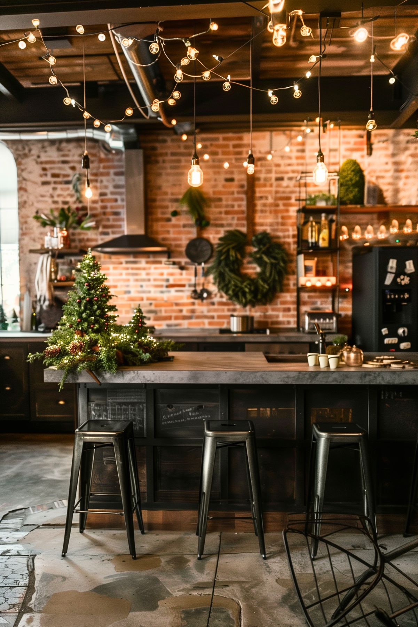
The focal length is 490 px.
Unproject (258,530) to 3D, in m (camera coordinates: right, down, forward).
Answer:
(0.28, 1.24, 2.79)

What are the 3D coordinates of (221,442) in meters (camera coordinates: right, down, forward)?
(0.08, 0.78, 2.96)

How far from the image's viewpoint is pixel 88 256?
3387mm

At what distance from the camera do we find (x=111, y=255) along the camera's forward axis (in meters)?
6.21

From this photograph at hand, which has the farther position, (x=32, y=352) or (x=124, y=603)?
(x=32, y=352)

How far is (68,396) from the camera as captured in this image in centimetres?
546

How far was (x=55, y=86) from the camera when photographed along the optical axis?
4996mm

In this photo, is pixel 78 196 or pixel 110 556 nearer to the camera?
pixel 110 556

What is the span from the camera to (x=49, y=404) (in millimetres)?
5477

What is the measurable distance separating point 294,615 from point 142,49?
373 cm

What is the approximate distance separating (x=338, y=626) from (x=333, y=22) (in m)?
3.56

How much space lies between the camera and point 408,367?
3.13 meters

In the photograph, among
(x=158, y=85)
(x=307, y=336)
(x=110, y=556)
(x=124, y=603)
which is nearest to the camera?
(x=124, y=603)

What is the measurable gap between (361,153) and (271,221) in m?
1.37

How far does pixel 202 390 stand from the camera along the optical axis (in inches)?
129

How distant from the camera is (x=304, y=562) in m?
2.81

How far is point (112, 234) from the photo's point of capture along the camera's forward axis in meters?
6.24

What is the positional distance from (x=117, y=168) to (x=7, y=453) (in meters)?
3.60

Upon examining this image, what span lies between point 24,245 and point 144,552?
14.9 feet

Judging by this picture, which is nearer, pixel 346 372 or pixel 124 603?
pixel 124 603

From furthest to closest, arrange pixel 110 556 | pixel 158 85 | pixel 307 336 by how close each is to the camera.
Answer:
pixel 307 336
pixel 158 85
pixel 110 556

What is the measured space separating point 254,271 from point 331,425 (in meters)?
3.47

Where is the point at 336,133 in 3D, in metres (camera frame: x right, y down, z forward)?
(1.56, -2.20, 5.98)
